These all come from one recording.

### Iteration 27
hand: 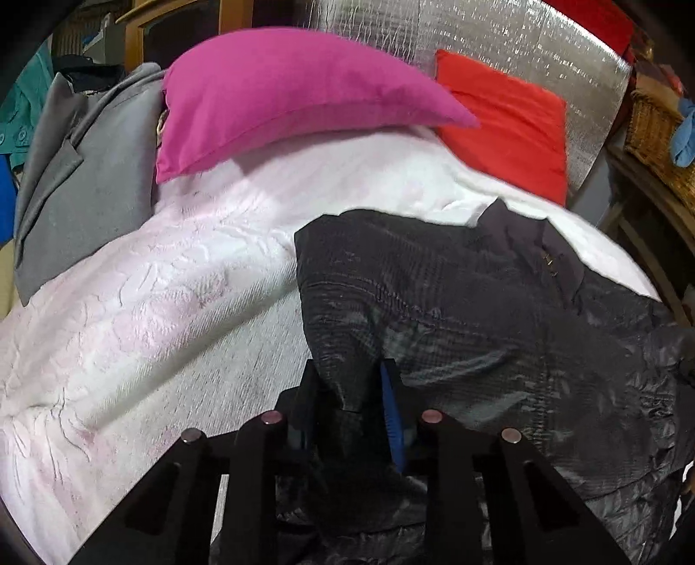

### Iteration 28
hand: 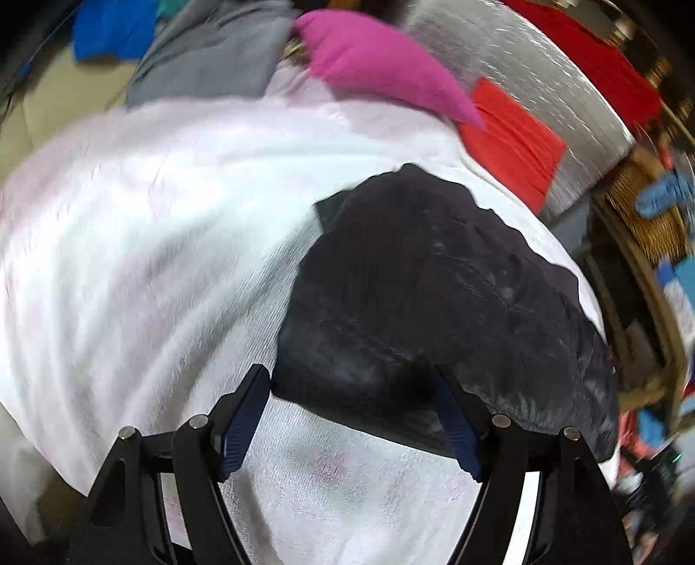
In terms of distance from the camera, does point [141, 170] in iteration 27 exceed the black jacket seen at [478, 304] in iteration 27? Yes
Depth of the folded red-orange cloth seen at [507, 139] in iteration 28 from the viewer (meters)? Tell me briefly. Close to 0.604m.
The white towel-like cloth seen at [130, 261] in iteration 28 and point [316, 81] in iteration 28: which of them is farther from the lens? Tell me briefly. Point [316, 81] in iteration 28 lies farther out.
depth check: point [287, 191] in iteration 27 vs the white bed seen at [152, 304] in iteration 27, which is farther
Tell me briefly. Point [287, 191] in iteration 27 is the more distant one.
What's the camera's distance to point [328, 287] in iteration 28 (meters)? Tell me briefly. It's roughly 0.140m from the lens.
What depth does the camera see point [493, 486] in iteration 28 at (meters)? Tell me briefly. Approximately 0.046m.
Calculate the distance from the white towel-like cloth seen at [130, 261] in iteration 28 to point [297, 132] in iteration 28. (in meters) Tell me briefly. Estimated: 0.261m.
